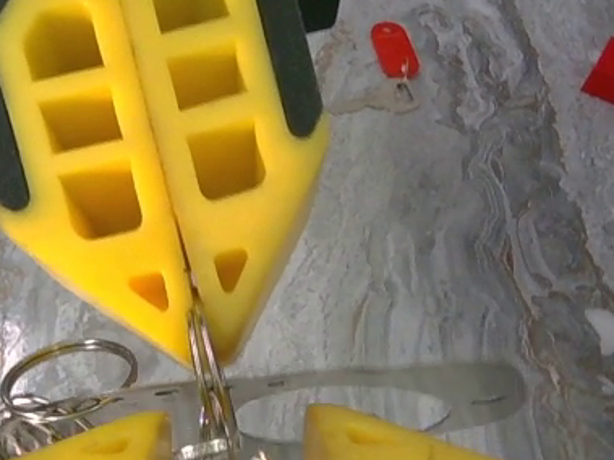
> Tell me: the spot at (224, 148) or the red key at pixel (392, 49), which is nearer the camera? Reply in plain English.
Between the spot at (224, 148) and the red key at pixel (392, 49), the one more in the foreground is the spot at (224, 148).
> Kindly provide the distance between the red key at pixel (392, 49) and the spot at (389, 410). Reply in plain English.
A string stretched from the red key at pixel (392, 49) to the spot at (389, 410) would measure 21.6 centimeters.
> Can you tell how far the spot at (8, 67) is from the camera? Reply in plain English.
The depth of the spot at (8, 67) is 8.5 centimeters.
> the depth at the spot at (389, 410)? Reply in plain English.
The spot at (389, 410) is at a depth of 27.7 centimeters.
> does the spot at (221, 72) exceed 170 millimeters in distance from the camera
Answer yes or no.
no
